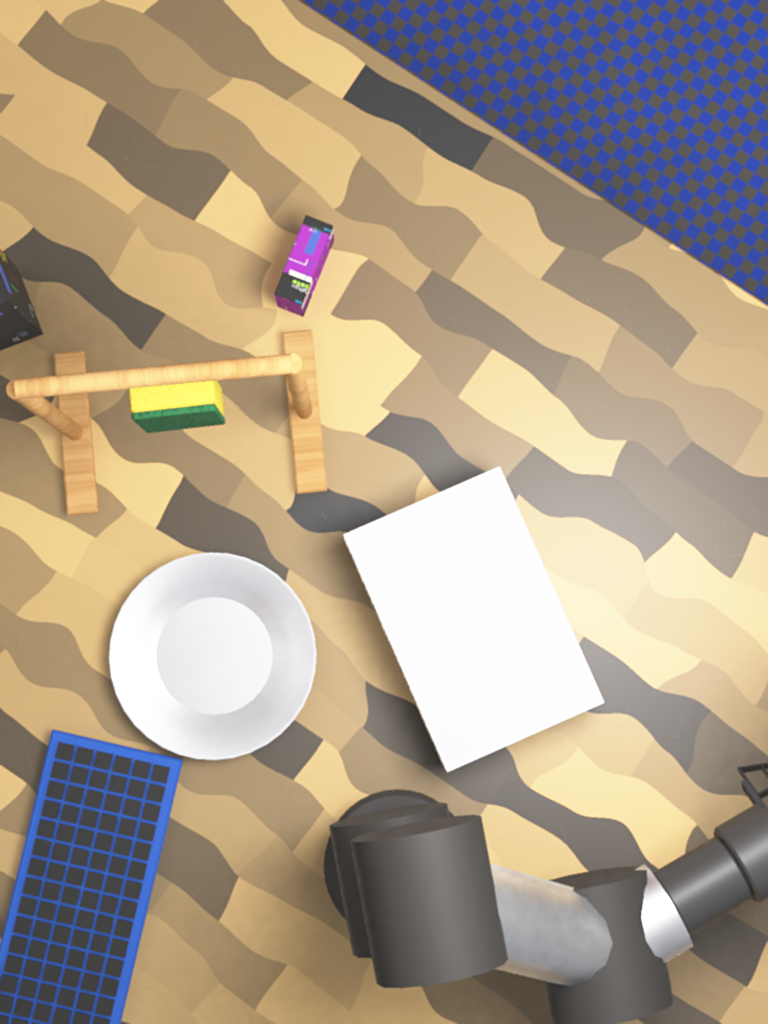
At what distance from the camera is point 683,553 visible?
197.0 centimetres

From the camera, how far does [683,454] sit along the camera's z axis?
1.977 meters

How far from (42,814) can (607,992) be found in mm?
575

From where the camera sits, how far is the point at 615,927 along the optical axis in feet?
5.666

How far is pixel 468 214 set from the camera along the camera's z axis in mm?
1991

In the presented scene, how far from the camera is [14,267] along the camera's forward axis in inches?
76.68

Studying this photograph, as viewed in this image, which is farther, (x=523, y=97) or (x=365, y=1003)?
(x=523, y=97)

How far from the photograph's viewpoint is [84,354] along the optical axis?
1972mm

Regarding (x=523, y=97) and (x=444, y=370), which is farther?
(x=523, y=97)

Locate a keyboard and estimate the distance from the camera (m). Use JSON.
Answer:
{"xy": [84, 881], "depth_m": 1.930}

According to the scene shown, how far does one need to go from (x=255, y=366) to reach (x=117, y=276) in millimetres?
409

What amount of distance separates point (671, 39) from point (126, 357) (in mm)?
1103

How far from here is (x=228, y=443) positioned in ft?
6.474

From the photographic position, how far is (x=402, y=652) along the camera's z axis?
6.152 ft

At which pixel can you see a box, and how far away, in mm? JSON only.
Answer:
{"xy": [473, 619], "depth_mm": 1878}

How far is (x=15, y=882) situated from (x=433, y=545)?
1.708 feet

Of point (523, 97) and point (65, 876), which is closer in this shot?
point (65, 876)

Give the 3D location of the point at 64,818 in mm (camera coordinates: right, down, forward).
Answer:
(-309, 296, 1931)

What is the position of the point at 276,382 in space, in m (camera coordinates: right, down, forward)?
(-0.106, -0.128, 1.978)
